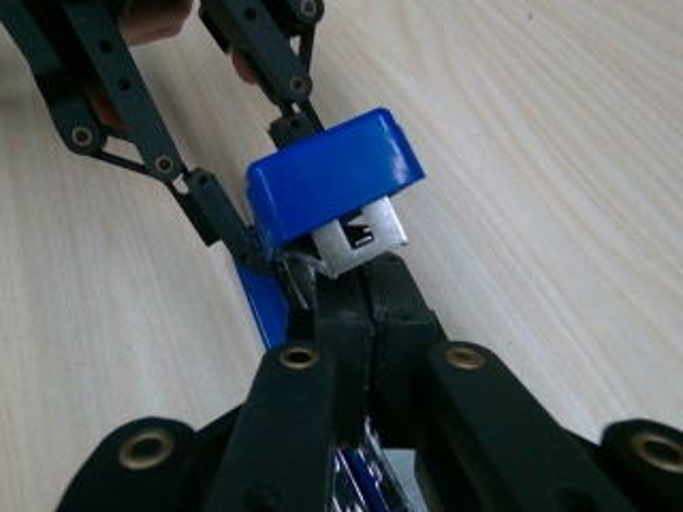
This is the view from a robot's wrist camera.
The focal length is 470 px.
- the surface at x=521, y=94 distance to camera: 23.1 centimetres
- the surface at x=331, y=374 vs the surface at x=35, y=109 closest: the surface at x=331, y=374
- distance from the surface at x=342, y=259 to the surface at x=547, y=112: 18.4 centimetres
- greater camera distance (the surface at x=342, y=259, the surface at x=210, y=71): the surface at x=210, y=71
- the surface at x=75, y=141 ↔ the surface at x=210, y=71 distance: 13.7 centimetres
- sensor-to-surface at x=75, y=141 distance: 12.4 centimetres
- camera range to the surface at x=547, y=112: 22.6 centimetres
- d(the surface at x=521, y=94, the surface at x=331, y=374): 21.0 centimetres
